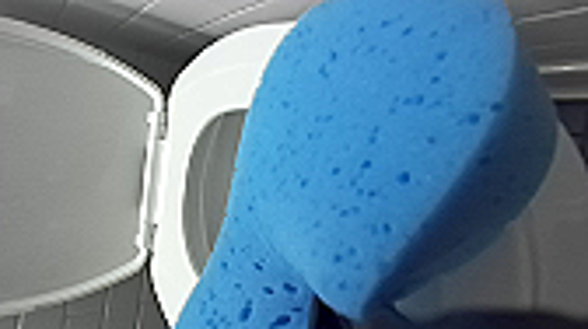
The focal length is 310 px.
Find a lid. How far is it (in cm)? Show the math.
Location: (78, 103)
Edge pixels: (80, 47), (80, 292)
Apparent size = 292 - 47 = 245 px
Physical size ≈ 33.8 cm
Depth = focal length × physical size / apparent size = 310 × 33.8 / 245 = 42.8 cm
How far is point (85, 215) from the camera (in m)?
0.431
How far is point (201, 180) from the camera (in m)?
0.439
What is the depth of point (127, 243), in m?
0.459
